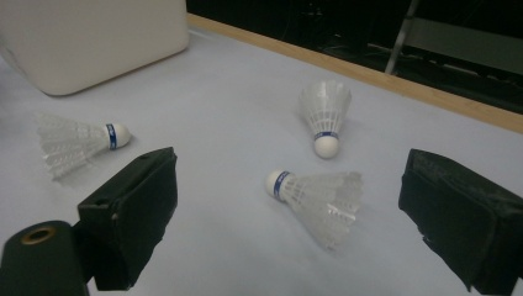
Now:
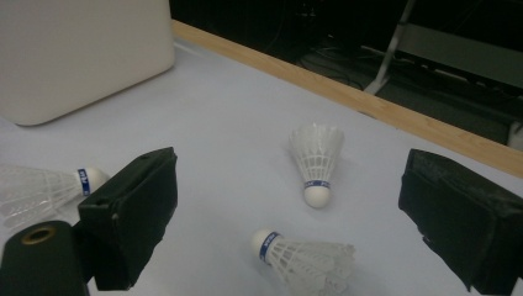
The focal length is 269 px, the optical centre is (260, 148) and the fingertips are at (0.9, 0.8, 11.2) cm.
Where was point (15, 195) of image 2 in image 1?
[54, 136]
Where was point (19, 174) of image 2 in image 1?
[56, 120]
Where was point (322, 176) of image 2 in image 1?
[331, 128]
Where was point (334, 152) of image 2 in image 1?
[342, 107]
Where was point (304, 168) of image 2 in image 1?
[313, 122]
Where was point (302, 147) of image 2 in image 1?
[311, 103]
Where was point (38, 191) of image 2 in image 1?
[73, 137]
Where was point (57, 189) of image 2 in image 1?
[88, 138]
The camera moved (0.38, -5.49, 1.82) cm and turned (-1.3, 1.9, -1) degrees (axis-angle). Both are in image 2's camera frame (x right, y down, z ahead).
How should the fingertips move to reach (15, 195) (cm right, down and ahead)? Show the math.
Same point in image 1: (54, 136)
Lens distortion: small
Without the rotation = (54, 136) rotated by (1.3, -1.9, 1) degrees = (39, 126)
Disparity in y = 126 - 195 = -69 px
Pixels from centre = 126 - 148 = -22 px
Depth = (focal length * move down - pixels from centre * move ahead) / disparity = (269 * (-5.49) - (-22) * 1.82) / (-69) = (-1476.81 - (-40.04)) / (-69) = -1436.77 / (-69) = 20.8 cm
Right of the camera ~ -19.1 cm
Down from the camera ~ 3.7 cm
Offset = (right, down, depth) - fingertips = (-19.1, 3.7, 20.8) - (0.9, 0.8, 11.2) = (-20.0, 2.9, 9.6) cm
Between the fingers? no
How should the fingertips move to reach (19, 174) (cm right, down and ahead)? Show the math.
Same point in image 1: (56, 120)
Lens distortion: small
Without the rotation = (56, 120) rotated by (1.3, -1.9, 1) degrees = (42, 109)
Disparity in y = 109 - 174 = -65 px
Pixels from centre = 109 - 148 = -39 px
Depth = (focal length * move down - pixels from centre * move ahead) / disparity = (269 * (-5.49) - (-39) * 1.82) / (-65) = (-1476.81 - (-70.98)) / (-65) = -1405.83 / (-65) = 21.6 cm
Right of the camera ~ -19.6 cm
Down from the camera ~ 2.1 cm
Offset = (right, down, depth) - fingertips = (-19.6, 2.1, 21.6) - (0.9, 0.8, 11.2) = (-20.5, 1.3, 10.4) cm
Between the fingers? no
